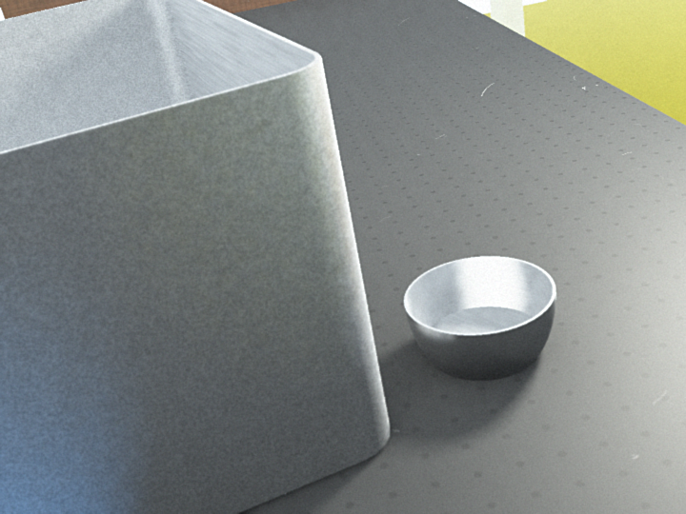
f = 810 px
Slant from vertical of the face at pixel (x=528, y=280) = 7 degrees
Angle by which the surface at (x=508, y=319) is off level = 0 degrees
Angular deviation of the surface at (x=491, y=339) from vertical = 2 degrees
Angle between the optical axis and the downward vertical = 63 degrees
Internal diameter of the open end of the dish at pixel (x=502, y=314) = 70 millimetres
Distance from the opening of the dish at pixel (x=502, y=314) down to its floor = 27 millimetres
